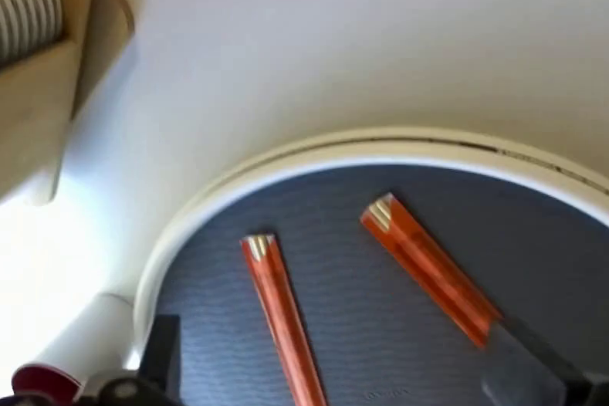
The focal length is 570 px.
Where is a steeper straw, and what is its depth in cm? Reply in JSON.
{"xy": [288, 336], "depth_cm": 47.0}
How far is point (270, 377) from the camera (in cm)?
50.7
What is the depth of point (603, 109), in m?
0.302
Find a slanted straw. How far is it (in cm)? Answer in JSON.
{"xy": [426, 262], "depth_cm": 38.0}
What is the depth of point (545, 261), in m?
0.356
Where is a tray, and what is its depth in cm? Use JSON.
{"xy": [583, 258], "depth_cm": 34.7}
